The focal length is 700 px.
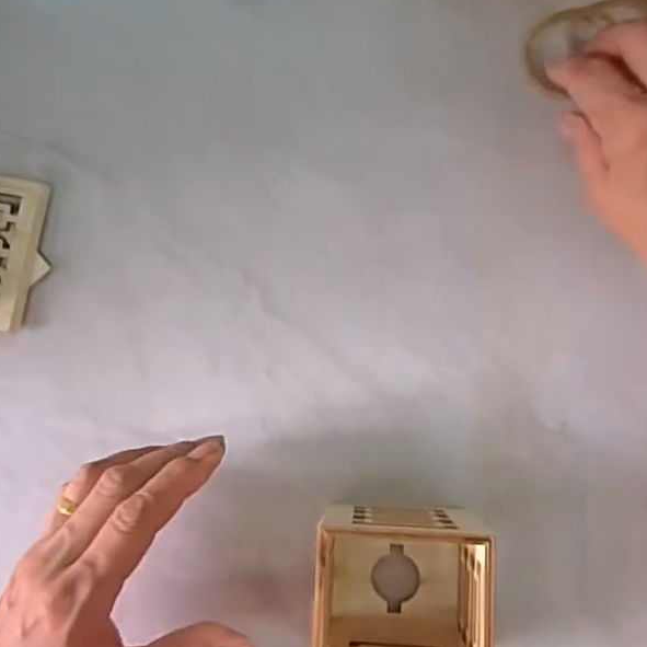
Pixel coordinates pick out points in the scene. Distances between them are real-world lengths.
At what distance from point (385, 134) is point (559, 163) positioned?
8.9 cm

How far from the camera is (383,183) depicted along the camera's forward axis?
0.370 meters

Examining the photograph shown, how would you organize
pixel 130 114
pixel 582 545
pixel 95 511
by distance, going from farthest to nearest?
1. pixel 130 114
2. pixel 582 545
3. pixel 95 511

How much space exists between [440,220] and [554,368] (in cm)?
9.4

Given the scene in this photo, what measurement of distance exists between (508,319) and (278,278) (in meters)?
0.118

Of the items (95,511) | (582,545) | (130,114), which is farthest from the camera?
(130,114)

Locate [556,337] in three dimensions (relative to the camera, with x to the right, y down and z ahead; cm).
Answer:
(11.5, 0.7, 35.0)

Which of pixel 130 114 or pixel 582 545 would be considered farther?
pixel 130 114

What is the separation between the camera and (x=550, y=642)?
33.0 centimetres

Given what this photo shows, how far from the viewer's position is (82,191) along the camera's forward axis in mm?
376

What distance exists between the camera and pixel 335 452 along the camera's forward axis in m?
0.349

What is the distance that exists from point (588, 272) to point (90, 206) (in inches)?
10.19

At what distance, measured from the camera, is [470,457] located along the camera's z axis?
34.8 cm

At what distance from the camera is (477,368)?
35.2 centimetres

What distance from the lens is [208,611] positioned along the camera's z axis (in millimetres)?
343

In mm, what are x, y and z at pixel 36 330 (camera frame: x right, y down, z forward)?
(-151, 4, 369)

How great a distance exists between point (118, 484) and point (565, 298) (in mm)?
229

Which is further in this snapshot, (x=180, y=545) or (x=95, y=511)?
(x=180, y=545)

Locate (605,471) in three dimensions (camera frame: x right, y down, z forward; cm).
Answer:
(13.7, 7.2, 34.0)

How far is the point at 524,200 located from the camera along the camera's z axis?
14.28 inches

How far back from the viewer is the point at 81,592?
0.850ft

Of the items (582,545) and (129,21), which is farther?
(129,21)

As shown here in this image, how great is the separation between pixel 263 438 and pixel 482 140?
0.622 feet
